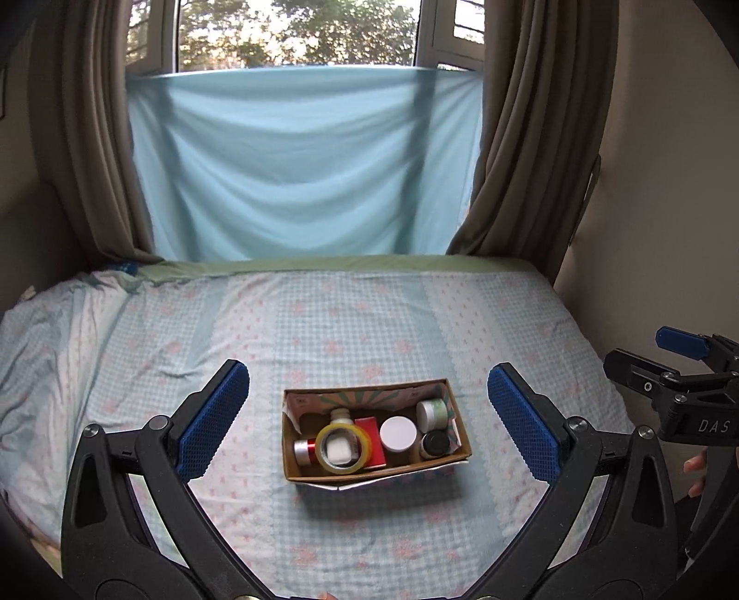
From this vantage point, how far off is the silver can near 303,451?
43.3 cm
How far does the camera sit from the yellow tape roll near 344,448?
43.5 cm
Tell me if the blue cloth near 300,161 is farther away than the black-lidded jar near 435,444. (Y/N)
Y
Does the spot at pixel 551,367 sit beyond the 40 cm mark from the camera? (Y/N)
Y
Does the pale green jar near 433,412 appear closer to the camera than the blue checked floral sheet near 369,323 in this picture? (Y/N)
Y
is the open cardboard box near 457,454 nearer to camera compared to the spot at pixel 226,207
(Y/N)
Y
